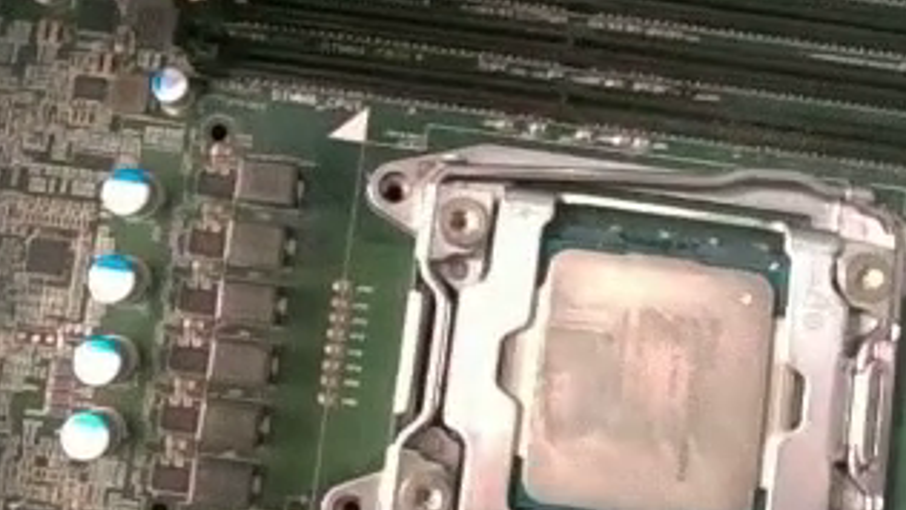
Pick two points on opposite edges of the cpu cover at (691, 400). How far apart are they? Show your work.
Physical size ~ 8.3 cm
Opposite edges: (398, 372), (889, 420)
Size in the image = sqrt((889 - 398)**2 + (420 - 372)**2) = 493 px
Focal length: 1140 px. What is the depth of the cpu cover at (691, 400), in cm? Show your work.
Distance = focal length * physical size / size in the image = 1140 * 8.3 / 493 = 19.2 cm
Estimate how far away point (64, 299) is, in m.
0.198
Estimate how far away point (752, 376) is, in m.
0.189
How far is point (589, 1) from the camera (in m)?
0.203
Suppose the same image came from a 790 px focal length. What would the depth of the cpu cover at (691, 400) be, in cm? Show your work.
Distance = focal length * physical size / size in the image = 790 * 8.3 / 493 = 13.3 cm
